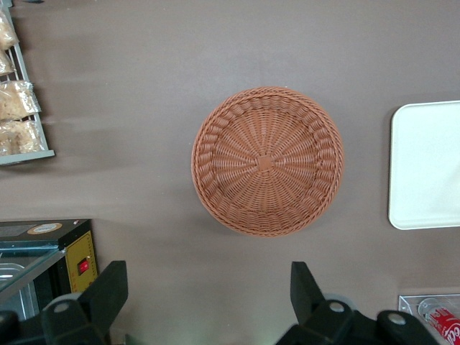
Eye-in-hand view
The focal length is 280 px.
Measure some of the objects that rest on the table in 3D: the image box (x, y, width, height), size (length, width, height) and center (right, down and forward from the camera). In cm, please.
1. round wicker basket: [192, 87, 152, 149], [28.4, 28.2, 6.0], [7.1, -1.7, 56.2] cm

